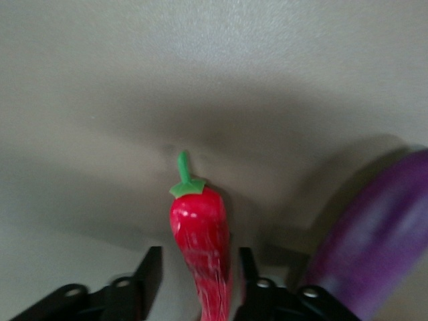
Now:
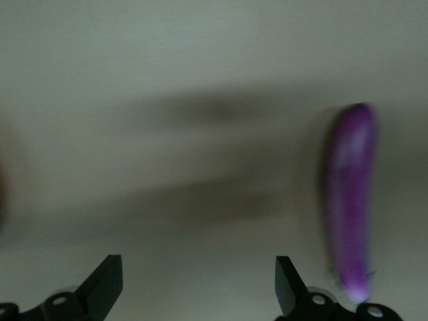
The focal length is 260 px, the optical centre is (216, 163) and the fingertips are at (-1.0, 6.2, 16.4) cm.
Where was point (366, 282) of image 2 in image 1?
out of view
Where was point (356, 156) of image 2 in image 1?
[393, 237]
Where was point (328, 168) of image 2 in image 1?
[343, 232]
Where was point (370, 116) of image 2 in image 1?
out of view
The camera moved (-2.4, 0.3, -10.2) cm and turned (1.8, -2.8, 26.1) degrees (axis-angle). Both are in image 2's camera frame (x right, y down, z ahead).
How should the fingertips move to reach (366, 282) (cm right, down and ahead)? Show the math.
Same point in image 1: out of view, so can't triangulate
Depth ~ 27.9 cm
Right of the camera ~ 16.3 cm
Down from the camera ~ 12.9 cm
From the fingertips = (right, down, depth) - fingertips = (16.3, 12.9, 27.9) - (-1.0, 6.2, 16.4) = (17.3, 6.7, 11.5) cm
If I closed now, would that point be between the fingertips? no
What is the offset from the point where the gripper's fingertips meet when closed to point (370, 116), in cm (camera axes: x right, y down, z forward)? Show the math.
Same point in image 1: out of view, so can't triangulate
Depth ~ 22.6 cm
Right of the camera ~ 13.6 cm
Down from the camera ~ -4.2 cm
From the fingertips = (right, down, depth) - fingertips = (13.6, -4.2, 22.6) - (-1.0, 6.2, 16.4) = (14.6, -10.4, 6.2) cm
If I closed now, would that point be between the fingertips? no
